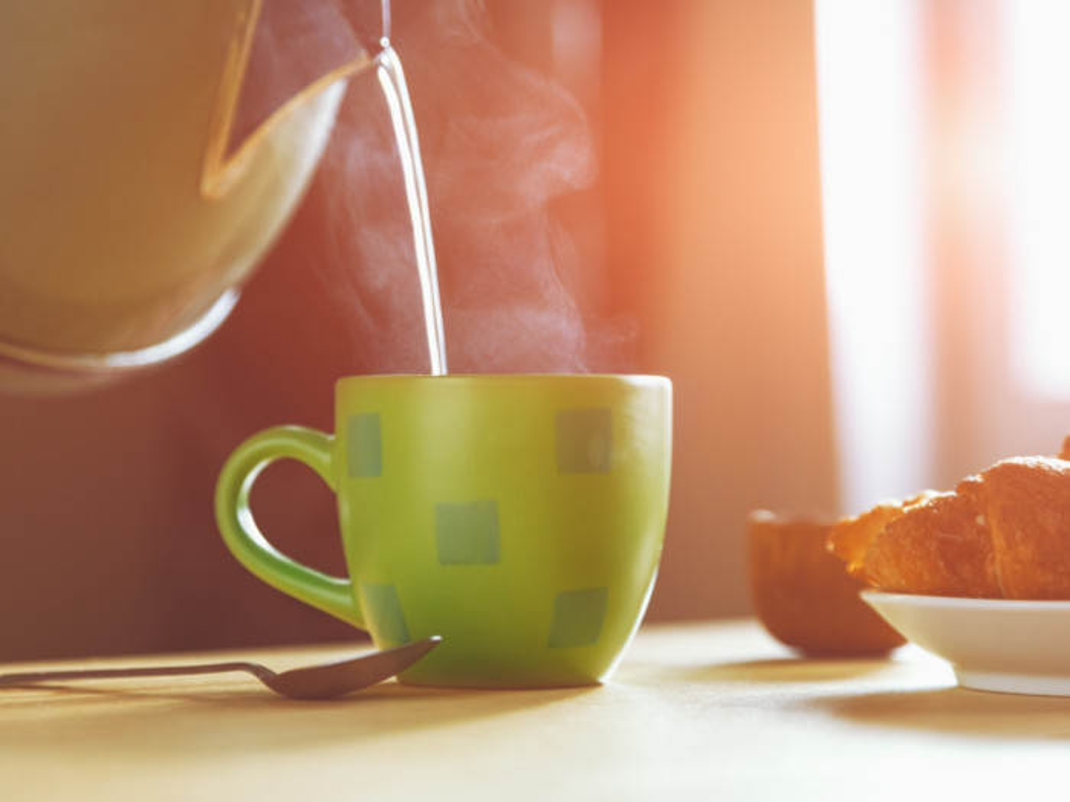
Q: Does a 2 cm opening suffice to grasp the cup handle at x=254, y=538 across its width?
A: Nope
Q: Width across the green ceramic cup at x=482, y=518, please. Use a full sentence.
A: A gripper closing on the green ceramic cup at x=482, y=518 needs an opening of about 7.9 cm.
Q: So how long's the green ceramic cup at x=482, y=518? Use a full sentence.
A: The span of the green ceramic cup at x=482, y=518 along its longest direction is 11.5 cm.
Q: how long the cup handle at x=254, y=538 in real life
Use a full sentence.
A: The true length of the cup handle at x=254, y=538, not its pixel size, is 5.1 cm.
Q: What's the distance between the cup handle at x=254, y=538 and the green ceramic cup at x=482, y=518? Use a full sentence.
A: A straight line from the cup handle at x=254, y=538 to the green ceramic cup at x=482, y=518 would be 7.3 cm long.
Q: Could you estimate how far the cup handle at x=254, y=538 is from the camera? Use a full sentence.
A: The depth of the cup handle at x=254, y=538 is 55.0 cm.
